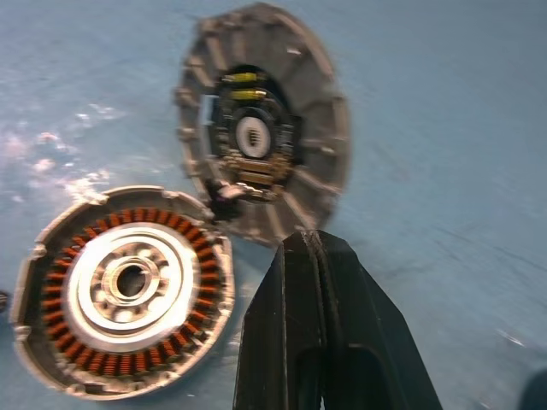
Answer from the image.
Say whether the lid located at (261, 166) is located less than 3 inches from the camera that shot this.
Options: Yes | No
Answer: No
Which is closer: the point at (231, 319), the point at (138, 175)?
Options: the point at (231, 319) | the point at (138, 175)
Answer: the point at (231, 319)
What depth would a depth sensor at the camera report for the point at (99, 193)?
Options: 8.3 inches | 2.7 inches | 4.7 inches | 14.7 inches
Answer: 8.3 inches
I'm trying to figure out if the point at (518, 321) or the point at (254, 131) is closer to the camera. Which?
Options: the point at (254, 131) | the point at (518, 321)
Answer: the point at (254, 131)
which is deeper the point at (34, 368) or the point at (532, 206)
Options: the point at (532, 206) | the point at (34, 368)
Answer: the point at (532, 206)
